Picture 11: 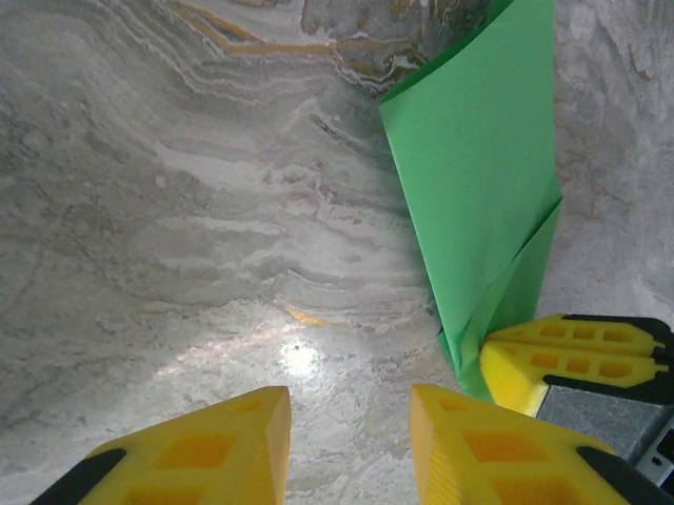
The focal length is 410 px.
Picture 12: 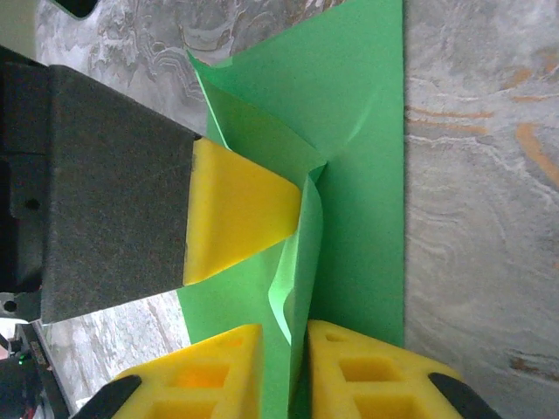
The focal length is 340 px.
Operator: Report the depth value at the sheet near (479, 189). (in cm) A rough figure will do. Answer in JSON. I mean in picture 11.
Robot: {"estimate_cm": 15}
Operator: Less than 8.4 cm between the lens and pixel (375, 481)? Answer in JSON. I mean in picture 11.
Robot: {"estimate": false}
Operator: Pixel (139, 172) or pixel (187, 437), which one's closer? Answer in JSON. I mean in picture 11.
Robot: {"estimate": "pixel (187, 437)"}
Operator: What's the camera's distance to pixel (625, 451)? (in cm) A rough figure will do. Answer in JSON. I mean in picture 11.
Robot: {"estimate_cm": 14}
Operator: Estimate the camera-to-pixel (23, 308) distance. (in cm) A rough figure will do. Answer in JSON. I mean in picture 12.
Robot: {"estimate_cm": 8}
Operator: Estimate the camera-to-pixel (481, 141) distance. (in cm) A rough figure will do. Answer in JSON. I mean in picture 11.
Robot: {"estimate_cm": 15}
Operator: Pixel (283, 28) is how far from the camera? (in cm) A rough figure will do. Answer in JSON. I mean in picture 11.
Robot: {"estimate_cm": 11}
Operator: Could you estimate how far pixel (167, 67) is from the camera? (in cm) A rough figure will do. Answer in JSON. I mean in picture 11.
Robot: {"estimate_cm": 9}
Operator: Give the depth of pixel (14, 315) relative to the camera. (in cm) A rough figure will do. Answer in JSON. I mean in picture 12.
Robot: {"estimate_cm": 8}
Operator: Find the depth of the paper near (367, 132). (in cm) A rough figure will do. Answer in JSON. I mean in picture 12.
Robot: {"estimate_cm": 10}
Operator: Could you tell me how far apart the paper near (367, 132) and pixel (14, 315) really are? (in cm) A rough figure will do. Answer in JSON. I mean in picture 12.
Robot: {"estimate_cm": 10}
